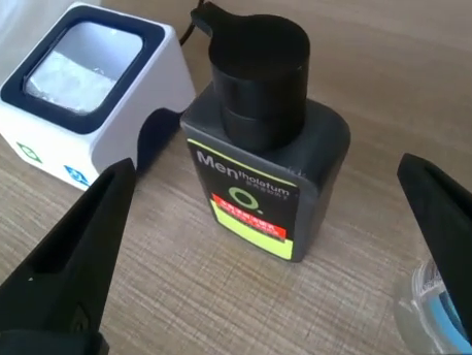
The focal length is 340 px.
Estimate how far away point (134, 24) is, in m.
0.23
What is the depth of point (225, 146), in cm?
12.8
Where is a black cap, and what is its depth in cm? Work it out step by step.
Pixel: (259, 50)
Edge pixels: (213, 83), (308, 55)
Apparent size = √((308 - 213)² + (83 - 55)²) = 99 px
Physical size ≈ 3.1 cm
Distance = focal length · physical size / apparent size = 340 · 3.1 / 99 = 10.6 cm
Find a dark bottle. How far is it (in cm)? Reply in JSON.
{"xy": [268, 139], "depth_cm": 11.9}
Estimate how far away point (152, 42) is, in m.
0.22
